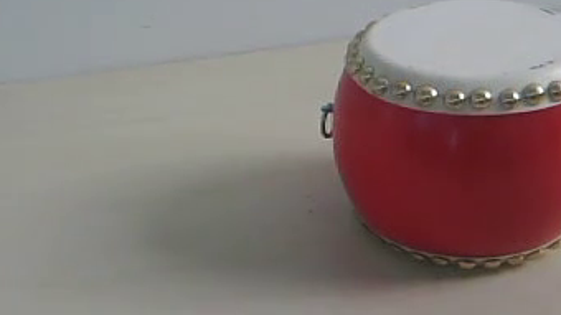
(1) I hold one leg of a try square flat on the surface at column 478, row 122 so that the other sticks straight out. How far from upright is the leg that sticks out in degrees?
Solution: 72
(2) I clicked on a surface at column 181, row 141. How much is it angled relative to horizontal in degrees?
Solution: 0
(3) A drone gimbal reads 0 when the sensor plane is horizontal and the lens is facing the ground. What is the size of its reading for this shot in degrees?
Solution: 59
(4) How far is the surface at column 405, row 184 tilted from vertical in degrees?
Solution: 0
